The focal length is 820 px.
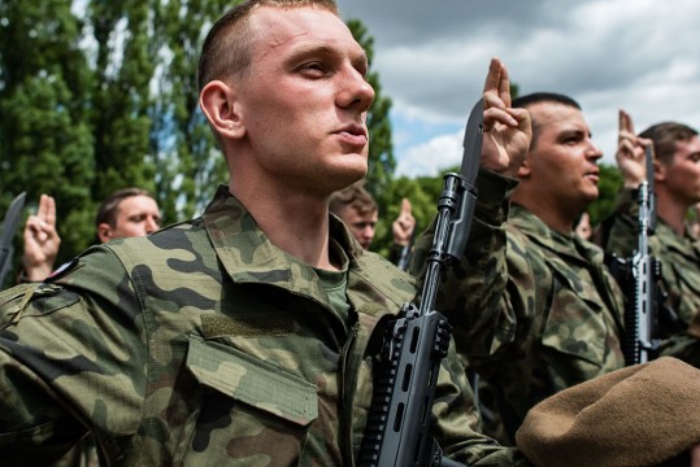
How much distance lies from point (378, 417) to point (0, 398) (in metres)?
0.76

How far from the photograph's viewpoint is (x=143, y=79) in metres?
22.3

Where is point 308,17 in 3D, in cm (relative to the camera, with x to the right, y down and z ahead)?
(-11, -55, 207)

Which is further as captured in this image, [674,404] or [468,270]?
[468,270]

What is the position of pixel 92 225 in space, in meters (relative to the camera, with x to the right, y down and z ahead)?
(-6.38, -0.21, 20.09)

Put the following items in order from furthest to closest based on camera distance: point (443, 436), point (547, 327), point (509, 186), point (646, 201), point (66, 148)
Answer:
point (66, 148) > point (646, 201) > point (547, 327) > point (509, 186) > point (443, 436)

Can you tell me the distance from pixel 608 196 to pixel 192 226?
178 feet

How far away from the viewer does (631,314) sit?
3.74m

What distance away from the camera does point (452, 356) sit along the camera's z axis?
2205mm

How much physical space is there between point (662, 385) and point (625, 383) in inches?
4.4

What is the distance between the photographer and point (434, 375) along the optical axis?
72.5 inches

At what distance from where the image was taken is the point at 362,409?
5.84 ft

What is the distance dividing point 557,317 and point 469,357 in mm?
408

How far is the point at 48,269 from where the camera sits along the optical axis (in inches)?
212

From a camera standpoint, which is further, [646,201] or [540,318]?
[646,201]

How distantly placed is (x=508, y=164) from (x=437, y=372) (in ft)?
3.42

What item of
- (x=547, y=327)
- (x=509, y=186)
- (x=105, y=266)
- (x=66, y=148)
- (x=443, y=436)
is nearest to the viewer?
(x=105, y=266)

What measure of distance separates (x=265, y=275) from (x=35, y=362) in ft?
1.66

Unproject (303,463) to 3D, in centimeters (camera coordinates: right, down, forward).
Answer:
(-9, 46, 166)

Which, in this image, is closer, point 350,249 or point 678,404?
point 678,404

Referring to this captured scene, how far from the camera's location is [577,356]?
332 centimetres

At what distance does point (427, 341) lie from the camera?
72.0 inches

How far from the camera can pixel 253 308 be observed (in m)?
1.73
